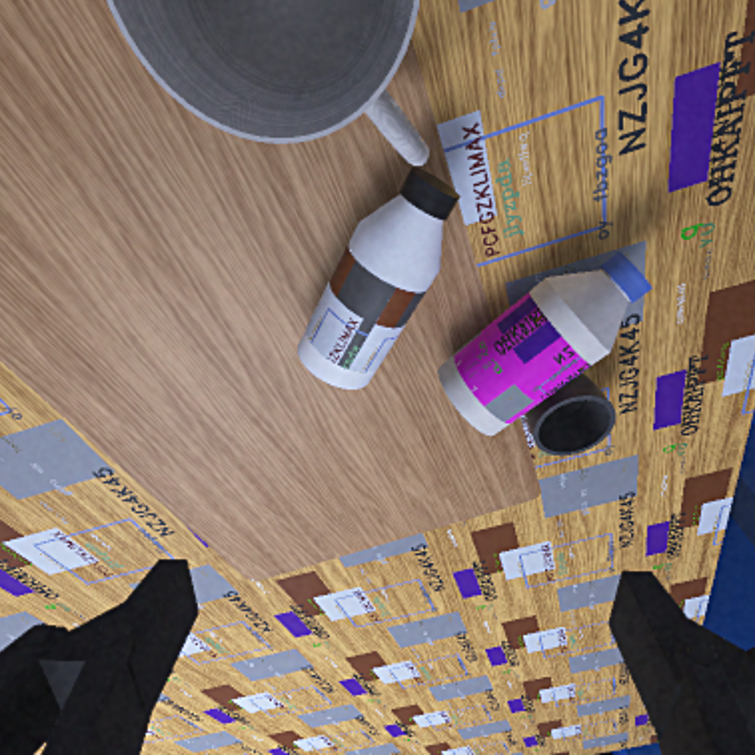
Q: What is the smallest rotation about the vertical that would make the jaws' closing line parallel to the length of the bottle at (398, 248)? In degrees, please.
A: 61
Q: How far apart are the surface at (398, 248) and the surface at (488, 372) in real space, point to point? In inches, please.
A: 4.0
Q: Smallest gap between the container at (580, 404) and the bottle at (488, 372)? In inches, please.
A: 0.6
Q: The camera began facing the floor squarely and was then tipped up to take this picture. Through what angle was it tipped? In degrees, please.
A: 38
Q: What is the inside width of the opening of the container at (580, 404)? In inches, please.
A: 2.1
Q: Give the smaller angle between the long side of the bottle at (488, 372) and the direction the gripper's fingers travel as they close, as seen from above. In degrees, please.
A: 46
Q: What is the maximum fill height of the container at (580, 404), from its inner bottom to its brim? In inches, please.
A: 1.3
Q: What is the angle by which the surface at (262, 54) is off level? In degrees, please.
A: 0
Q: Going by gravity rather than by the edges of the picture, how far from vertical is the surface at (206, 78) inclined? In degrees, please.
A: 4
